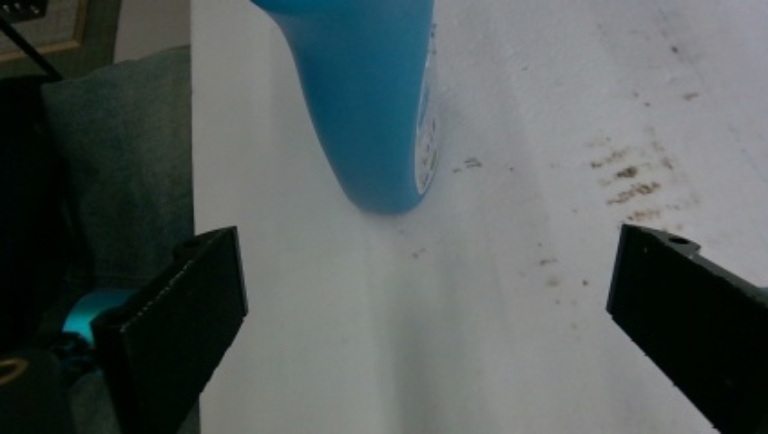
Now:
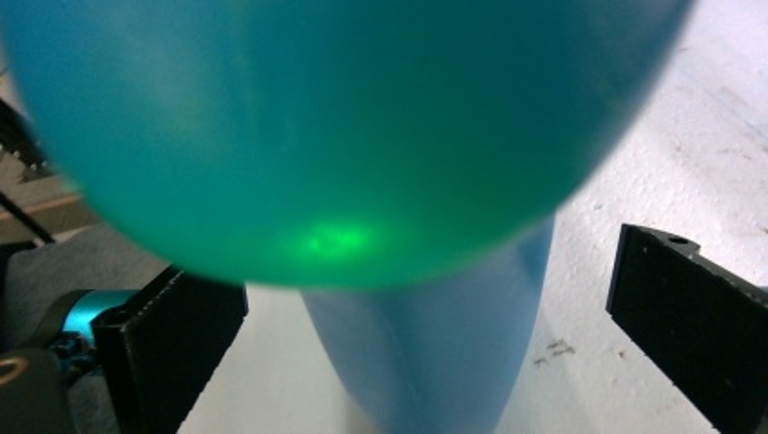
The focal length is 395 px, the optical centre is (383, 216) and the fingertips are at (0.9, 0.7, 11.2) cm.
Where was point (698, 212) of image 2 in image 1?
[596, 80]
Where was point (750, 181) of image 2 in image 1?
[641, 57]
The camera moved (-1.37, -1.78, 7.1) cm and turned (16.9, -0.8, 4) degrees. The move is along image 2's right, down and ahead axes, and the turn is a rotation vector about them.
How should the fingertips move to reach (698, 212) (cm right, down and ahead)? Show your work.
Same point in image 1: (596, 80)
Lens distortion: small
Without the rotation = (596, 80) rotated by (-16.9, 0.8, -4) degrees = (585, 187)
Shift in x = 585 - 698 = -113 px
Pixels from centre = 585 - 383 = 202 px
Depth = (focal length × move right - pixels from centre × move ahead) / shift = (395 × (-1.37) - 202 × 7.1) / (-113) = (-541.15 - 1434.2) / (-113) = -1975.35 / (-113) = 17.5 cm
Right of the camera = (x - centre x) × depth / focal length = (698 - 383) × 17.5 / 395 = 14.0 cm
Down from the camera = (y - centre y) × depth / focal length = (212 - 216) × 17.5 / 395 = -0.2 cm
From the fingertips = (right, down, depth) - fingertips = (14.0, -0.2, 17.5) - (0.9, 0.7, 11.2) = (13.1, -0.9, 6.3) cm
Between the fingers? no
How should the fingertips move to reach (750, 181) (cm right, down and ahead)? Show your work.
Same point in image 1: (641, 57)
Lens distortion: small
Without the rotation = (641, 57) rotated by (-16.9, 0.8, -4) degrees = (622, 164)
Shift in x = 622 - 750 = -128 px
Pixels from centre = 622 - 383 = 239 px
Depth = (focal length × move right - pixels from centre × move ahead) / shift = (395 × (-1.37) - 239 × 7.1) / (-128) = (-541.15 - 1696.9) / (-128) = -2238.05 / (-128) = 17.5 cm
Right of the camera = (x - centre x) × depth / focal length = (750 - 383) × 17.5 / 395 = 16.3 cm
Down from the camera = (y - centre y) × depth / focal length = (181 - 216) × 17.5 / 395 = -1.6 cm
From the fingertips = (right, down, depth) - fingertips = (16.3, -1.6, 17.5) - (0.9, 0.7, 11.2) = (15.4, -2.3, 6.3) cm
Between the fingers? no
